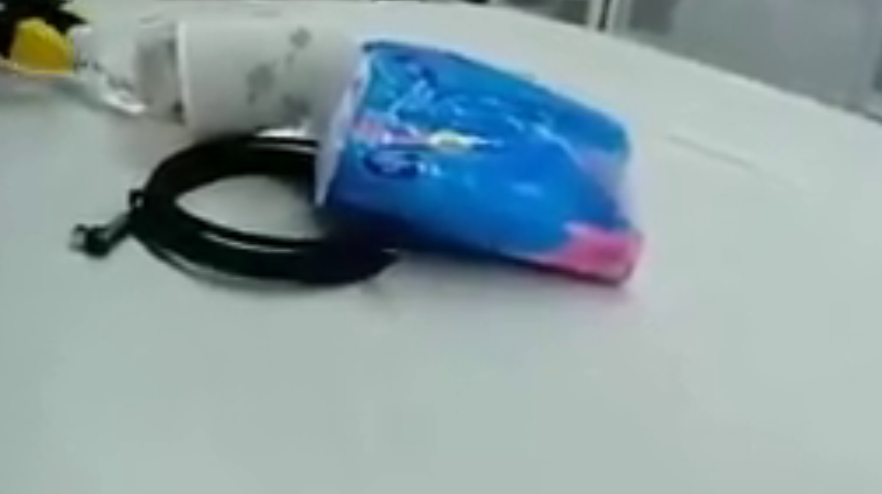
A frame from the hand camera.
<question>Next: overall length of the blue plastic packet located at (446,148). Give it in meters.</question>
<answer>Roughly 0.127 meters</answer>
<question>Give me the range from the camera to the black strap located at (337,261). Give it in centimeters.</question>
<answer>Roughly 27.8 centimeters</answer>
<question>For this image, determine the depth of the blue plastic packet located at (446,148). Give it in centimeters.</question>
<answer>Roughly 30.0 centimeters</answer>
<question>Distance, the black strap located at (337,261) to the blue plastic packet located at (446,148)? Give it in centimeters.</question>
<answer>Roughly 6.4 centimeters</answer>
